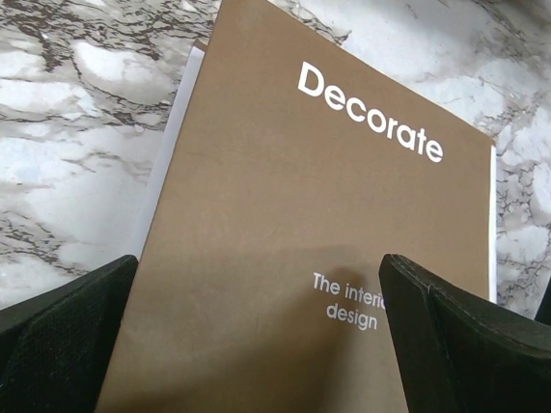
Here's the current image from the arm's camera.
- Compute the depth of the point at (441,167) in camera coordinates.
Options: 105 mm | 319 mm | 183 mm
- 183 mm
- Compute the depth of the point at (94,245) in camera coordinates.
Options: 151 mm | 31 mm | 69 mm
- 151 mm
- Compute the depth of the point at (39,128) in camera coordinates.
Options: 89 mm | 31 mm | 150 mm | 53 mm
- 150 mm
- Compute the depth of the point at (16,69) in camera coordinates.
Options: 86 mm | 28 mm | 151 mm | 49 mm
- 151 mm
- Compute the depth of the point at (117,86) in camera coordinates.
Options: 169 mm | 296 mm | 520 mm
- 169 mm
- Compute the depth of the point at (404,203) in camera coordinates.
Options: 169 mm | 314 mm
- 169 mm
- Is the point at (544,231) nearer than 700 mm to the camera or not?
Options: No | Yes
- Yes
